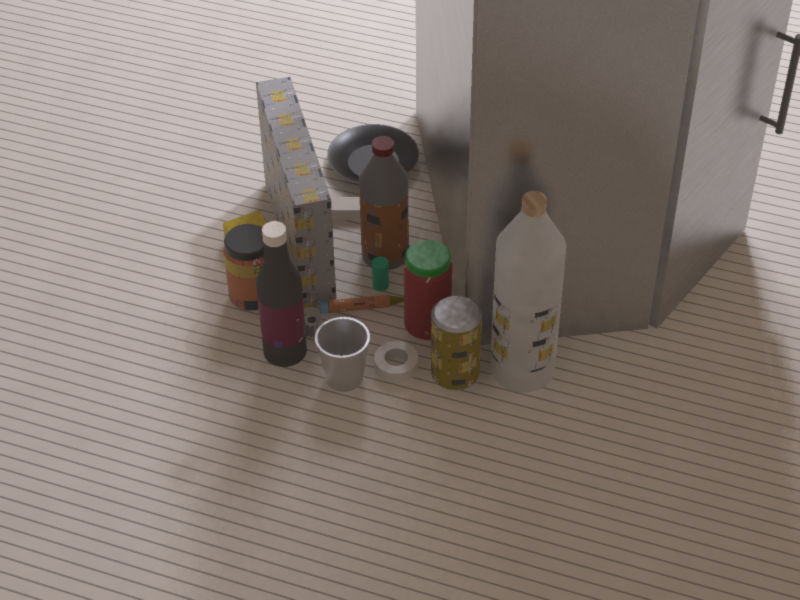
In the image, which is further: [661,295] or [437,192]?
[437,192]

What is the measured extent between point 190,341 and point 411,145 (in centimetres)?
49.9

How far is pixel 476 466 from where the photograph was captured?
79.33 inches

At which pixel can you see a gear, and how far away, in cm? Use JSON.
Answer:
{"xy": [312, 324], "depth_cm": 215.9}

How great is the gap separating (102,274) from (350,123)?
48.5 cm

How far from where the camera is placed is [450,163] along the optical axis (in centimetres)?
211.1

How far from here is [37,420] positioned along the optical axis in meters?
2.074

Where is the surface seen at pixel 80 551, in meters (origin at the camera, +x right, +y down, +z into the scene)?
(-0.394, 0.310, 1.929)

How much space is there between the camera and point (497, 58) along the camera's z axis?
180.6cm

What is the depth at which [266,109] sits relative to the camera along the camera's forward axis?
86.86 inches

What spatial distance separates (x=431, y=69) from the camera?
2.230 m

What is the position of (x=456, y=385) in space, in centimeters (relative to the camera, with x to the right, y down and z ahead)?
(7.5, 11.4, 209.2)

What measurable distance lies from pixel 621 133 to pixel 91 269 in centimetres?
81.7

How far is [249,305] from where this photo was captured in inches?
86.38

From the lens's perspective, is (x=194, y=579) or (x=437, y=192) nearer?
(x=194, y=579)

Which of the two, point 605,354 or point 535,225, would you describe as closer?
point 535,225

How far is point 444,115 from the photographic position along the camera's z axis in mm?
2127

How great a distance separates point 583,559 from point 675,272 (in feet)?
1.445
